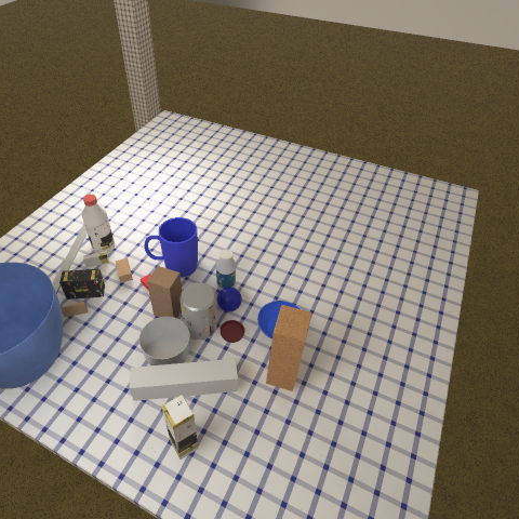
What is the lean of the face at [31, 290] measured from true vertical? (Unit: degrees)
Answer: 10
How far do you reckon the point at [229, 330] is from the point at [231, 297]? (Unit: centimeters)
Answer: 7
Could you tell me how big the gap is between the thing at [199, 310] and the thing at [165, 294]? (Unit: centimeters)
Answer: 2
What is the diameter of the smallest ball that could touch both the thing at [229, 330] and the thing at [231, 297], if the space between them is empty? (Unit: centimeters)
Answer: 2
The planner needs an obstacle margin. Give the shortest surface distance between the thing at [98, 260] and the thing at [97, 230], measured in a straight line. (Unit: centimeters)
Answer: 2
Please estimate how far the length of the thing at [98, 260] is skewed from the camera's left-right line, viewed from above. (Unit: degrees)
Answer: 20
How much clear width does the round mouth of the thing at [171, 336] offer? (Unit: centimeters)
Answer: 10
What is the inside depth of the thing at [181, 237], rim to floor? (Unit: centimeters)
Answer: 11
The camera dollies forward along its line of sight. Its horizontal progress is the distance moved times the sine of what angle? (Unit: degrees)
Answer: 44
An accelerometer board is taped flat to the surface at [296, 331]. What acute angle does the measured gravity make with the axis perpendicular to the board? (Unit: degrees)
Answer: 1
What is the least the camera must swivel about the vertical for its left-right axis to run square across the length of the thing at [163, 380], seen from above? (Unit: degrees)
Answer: 77
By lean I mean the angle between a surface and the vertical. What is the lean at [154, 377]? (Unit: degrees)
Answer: 90
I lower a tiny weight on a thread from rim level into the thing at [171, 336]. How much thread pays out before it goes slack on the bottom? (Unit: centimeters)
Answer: 6
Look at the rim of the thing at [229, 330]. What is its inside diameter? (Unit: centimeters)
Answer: 5
